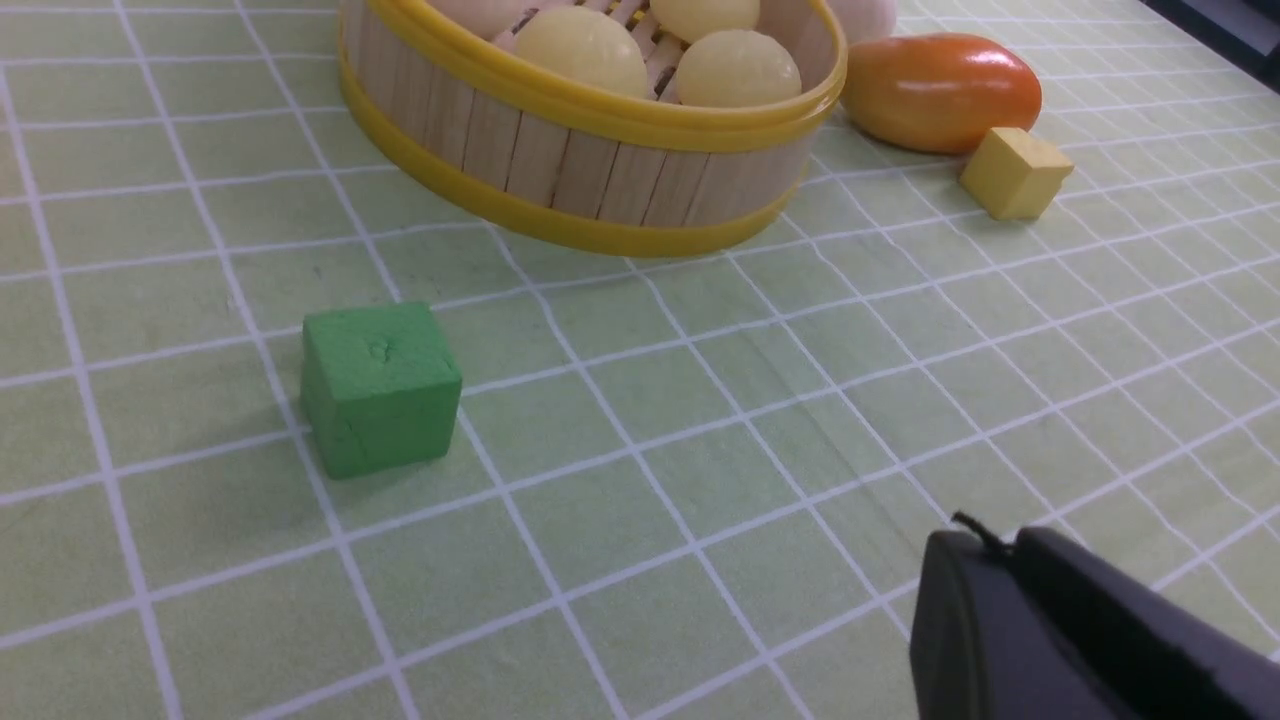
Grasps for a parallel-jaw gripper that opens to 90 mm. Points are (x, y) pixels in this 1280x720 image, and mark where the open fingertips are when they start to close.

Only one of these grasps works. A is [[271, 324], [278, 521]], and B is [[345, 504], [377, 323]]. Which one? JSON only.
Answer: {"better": "B", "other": "slips"}

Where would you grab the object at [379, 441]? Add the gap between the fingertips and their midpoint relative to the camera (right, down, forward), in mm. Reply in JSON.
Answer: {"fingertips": [[271, 428], [469, 388]], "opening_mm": 58, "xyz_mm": [-79, 11, 267]}

